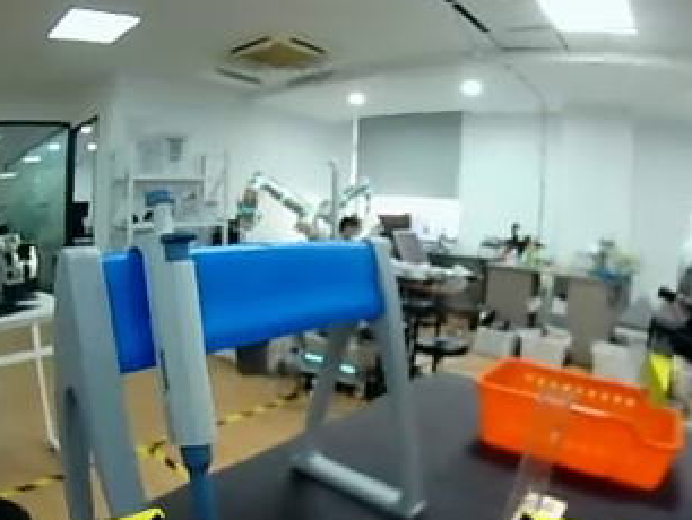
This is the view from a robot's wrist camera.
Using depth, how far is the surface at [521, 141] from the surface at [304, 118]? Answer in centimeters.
Somewhere around 273.7 centimeters.
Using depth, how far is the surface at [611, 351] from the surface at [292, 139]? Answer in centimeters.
Somewhere around 444.2 centimeters.
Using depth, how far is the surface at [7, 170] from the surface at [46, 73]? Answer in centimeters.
Somewhere around 136.7 centimeters.
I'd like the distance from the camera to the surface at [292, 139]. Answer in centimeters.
About 599.8 centimeters from the camera.
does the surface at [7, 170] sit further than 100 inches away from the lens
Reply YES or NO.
YES
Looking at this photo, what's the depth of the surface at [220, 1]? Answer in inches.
The camera is 118.9 inches from the surface at [220, 1].
